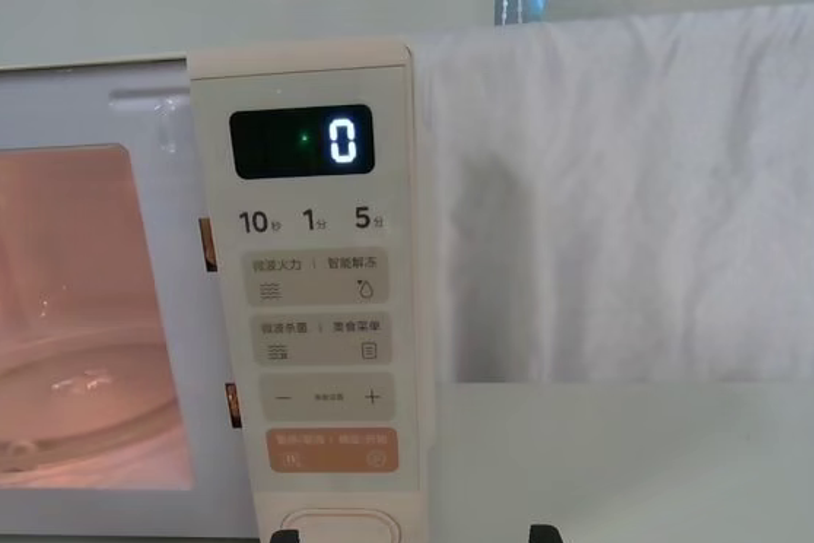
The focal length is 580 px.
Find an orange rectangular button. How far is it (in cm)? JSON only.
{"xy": [302, 451], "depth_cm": 25.9}
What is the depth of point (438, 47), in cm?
51.0
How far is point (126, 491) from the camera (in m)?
0.30
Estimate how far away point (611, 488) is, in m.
0.37
